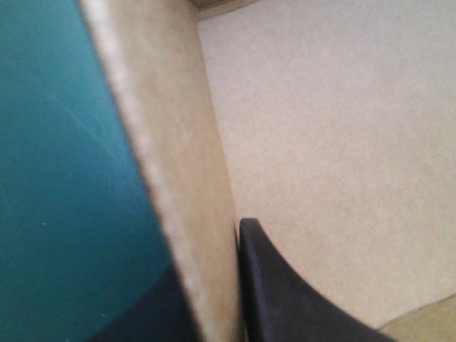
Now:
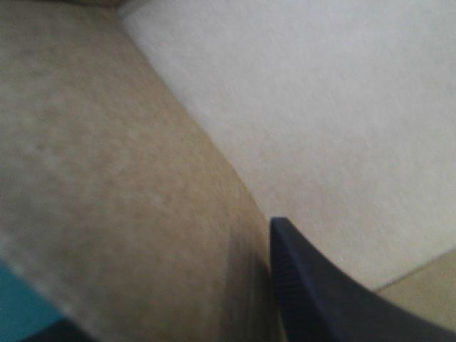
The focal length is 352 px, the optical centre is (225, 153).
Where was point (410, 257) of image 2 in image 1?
hidden
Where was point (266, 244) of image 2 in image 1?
[232, 248]
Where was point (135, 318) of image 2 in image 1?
on the gripper
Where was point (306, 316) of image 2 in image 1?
on the gripper
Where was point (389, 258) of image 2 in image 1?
hidden
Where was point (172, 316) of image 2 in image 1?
on the gripper
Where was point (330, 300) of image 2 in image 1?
on the gripper
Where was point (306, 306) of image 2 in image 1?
on the gripper
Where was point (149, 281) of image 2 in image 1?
on the gripper
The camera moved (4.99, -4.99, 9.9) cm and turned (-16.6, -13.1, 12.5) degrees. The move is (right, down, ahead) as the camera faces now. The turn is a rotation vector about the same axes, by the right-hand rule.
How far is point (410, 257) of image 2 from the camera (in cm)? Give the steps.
In image 1: hidden, so can't triangulate
Depth by eye ~ 17.3 cm
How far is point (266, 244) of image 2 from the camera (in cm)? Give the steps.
In image 1: (232, 248)
Lens distortion: small
With the camera's turn undone = (232, 248) rotated by (16.6, 13.1, -12.5) degrees = (322, 133)
Shift in y = 133 - 244 = -111 px
Pixels from centre = 133 - 153 = -20 px
Depth = (focal length * move down - pixels from centre * move ahead) / shift = (352 * (-4.99) - (-20) * 9.9) / (-111) = (-1756.48 - (-198)) / (-111) = -1558.48 / (-111) = 14.0 cm
